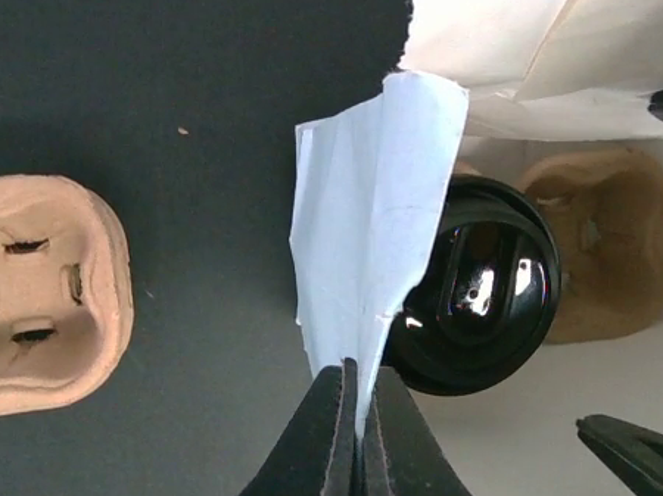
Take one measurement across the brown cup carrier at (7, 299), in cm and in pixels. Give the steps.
Actual size ≈ 10.4 cm
Edge pixels: (7, 177), (7, 412)
Size in pixels = 412 - 177 = 235 px
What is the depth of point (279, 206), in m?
0.335
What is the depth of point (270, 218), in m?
0.334
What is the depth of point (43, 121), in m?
0.315
